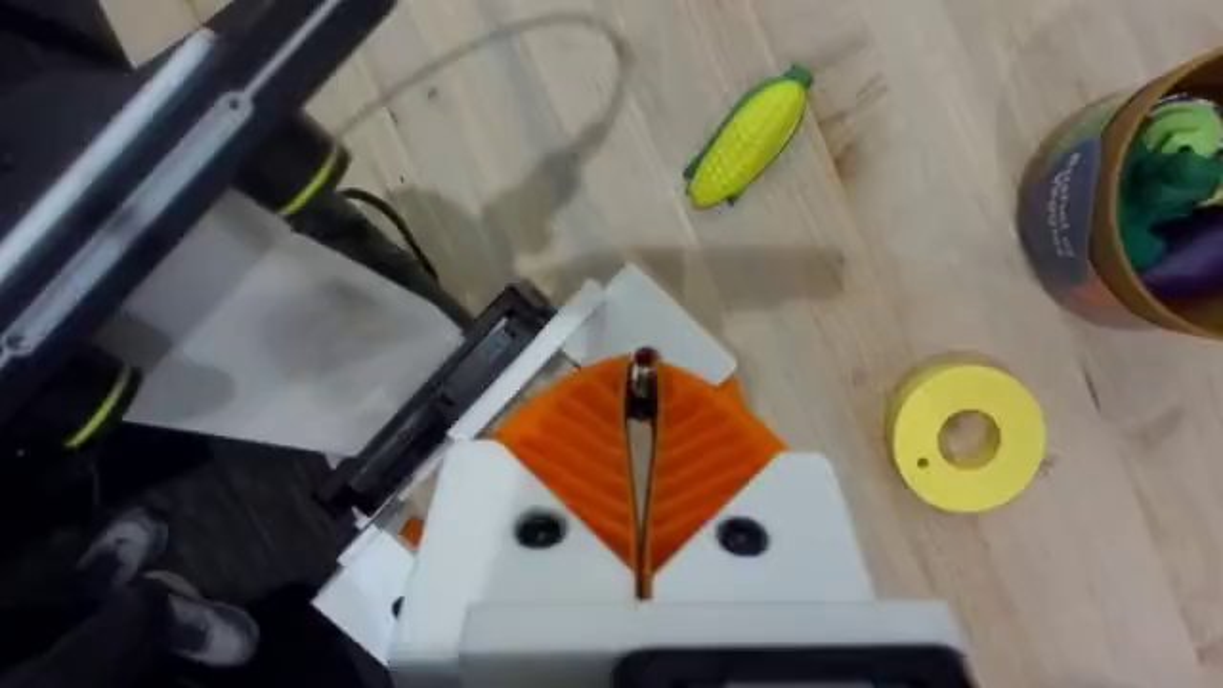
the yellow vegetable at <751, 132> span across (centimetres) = 3.7
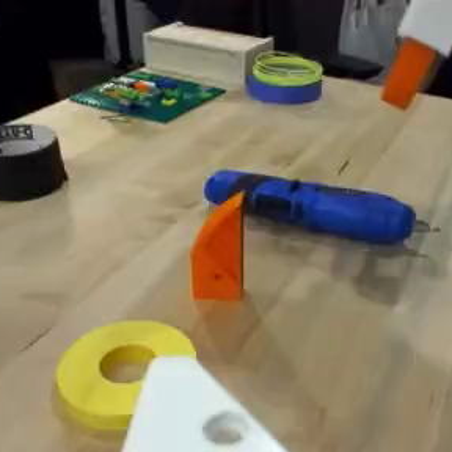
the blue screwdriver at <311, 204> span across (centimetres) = 4.4
